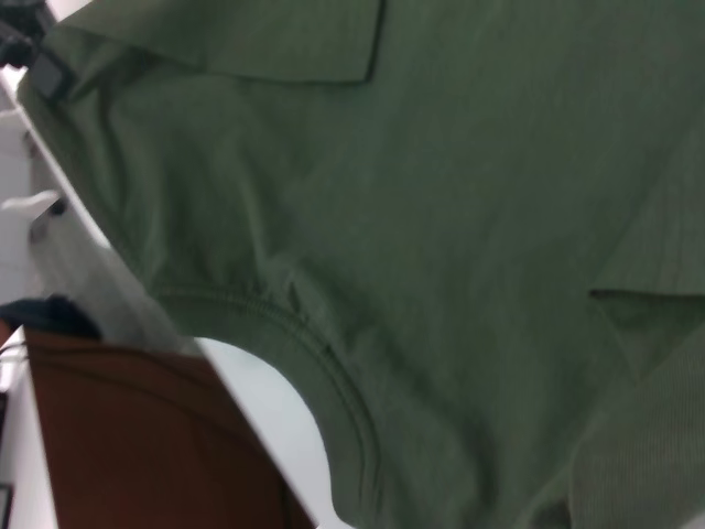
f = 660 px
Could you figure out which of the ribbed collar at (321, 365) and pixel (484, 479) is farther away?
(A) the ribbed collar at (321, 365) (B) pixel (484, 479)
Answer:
(A) the ribbed collar at (321, 365)
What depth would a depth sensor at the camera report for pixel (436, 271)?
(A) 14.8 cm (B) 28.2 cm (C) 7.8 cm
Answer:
(B) 28.2 cm
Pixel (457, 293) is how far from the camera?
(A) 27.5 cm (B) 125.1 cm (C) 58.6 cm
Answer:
(A) 27.5 cm
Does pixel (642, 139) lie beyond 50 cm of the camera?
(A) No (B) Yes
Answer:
(A) No
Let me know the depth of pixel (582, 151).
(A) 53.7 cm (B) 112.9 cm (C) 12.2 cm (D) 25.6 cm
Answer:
(D) 25.6 cm
